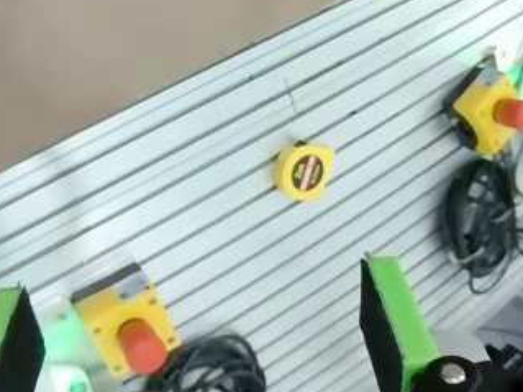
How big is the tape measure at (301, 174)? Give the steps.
True size ≈ 5.8 cm
Edge pixels: (297, 199), (308, 144)
Apparent size = √((308 - 297)² + (199 - 144)²) = 56 px
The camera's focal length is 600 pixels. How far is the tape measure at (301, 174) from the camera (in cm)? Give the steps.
Distance = focal length × true size / apparent size = 600 × 5.8 / 56 = 62.1 cm
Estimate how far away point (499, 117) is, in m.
0.636
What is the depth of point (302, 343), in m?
0.688
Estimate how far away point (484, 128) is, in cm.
64.9
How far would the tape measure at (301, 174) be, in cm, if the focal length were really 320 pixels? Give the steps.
Distance = focal length × true size / apparent size = 320 × 5.8 / 56 = 33.1 cm
